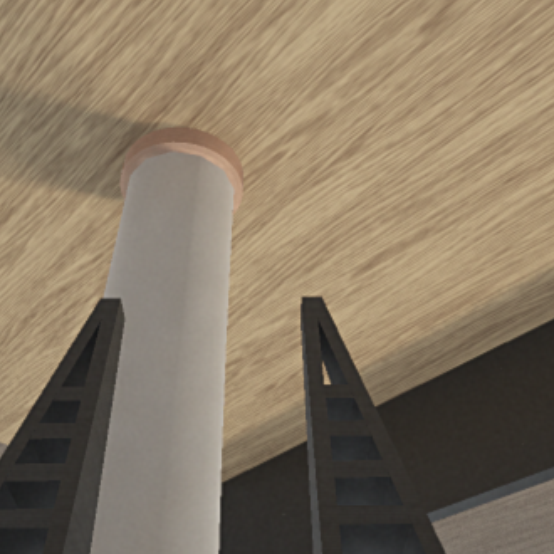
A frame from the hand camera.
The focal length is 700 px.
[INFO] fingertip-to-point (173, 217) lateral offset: Left: 0.043m.
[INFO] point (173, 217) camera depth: 0.438m.
